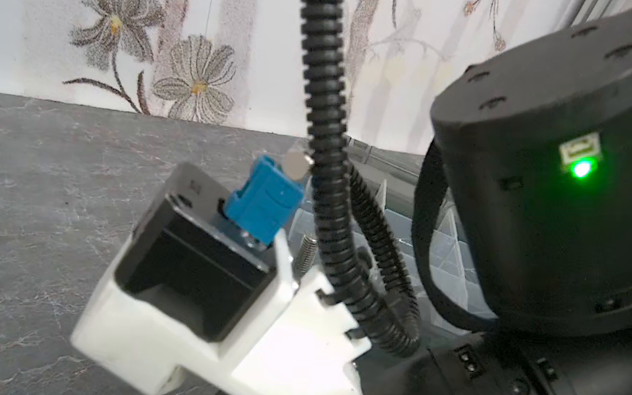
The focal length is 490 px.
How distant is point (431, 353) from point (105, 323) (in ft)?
0.324

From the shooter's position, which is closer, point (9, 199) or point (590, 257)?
point (590, 257)

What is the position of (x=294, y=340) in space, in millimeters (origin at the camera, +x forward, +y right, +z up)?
(126, -6, -36)

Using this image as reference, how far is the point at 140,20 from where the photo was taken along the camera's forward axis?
0.546m

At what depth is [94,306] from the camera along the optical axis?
103 millimetres

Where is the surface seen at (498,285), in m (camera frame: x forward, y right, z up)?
(0.129, 0.049, -0.023)

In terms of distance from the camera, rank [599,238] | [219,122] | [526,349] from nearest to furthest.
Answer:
[599,238] < [526,349] < [219,122]

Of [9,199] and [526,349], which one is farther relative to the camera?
[9,199]

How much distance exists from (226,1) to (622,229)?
1.786ft

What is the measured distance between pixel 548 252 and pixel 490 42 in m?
0.754

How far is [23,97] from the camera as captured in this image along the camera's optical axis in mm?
475

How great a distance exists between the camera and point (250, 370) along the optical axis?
0.114 metres

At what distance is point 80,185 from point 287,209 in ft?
1.093

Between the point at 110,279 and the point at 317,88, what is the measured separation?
0.194 ft

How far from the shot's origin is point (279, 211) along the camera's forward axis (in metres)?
0.116

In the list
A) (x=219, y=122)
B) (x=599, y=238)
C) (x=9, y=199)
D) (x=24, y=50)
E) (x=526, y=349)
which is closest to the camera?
(x=599, y=238)

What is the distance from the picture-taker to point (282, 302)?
0.113 metres

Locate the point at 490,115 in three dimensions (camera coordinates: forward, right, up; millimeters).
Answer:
(111, 38, 16)

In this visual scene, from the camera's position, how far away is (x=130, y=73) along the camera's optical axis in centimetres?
56.1

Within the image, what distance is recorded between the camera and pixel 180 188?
113 mm

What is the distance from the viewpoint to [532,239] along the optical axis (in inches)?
4.57

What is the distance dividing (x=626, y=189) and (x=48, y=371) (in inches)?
10.60
